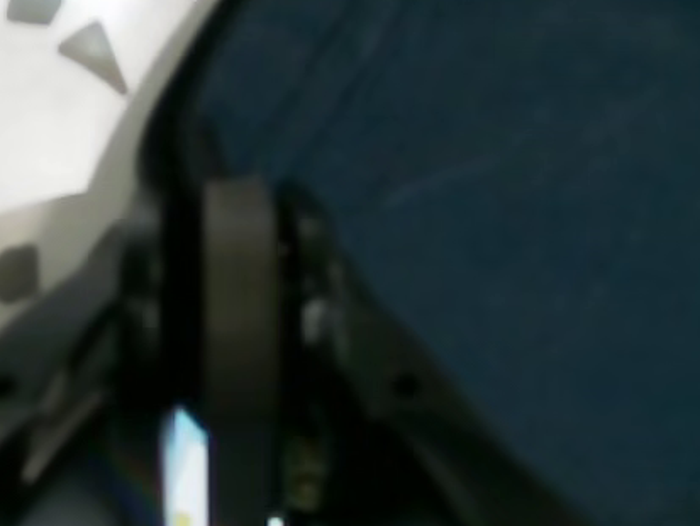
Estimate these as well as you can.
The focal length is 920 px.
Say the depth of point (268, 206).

4.1 inches

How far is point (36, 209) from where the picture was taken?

4.1 inches

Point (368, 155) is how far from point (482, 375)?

1.5 inches

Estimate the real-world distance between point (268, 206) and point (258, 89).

0.9 inches

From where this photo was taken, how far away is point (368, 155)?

5.1 inches

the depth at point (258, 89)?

4.7 inches

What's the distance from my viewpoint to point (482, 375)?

5.6 inches

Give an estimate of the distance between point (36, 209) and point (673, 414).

4.6 inches

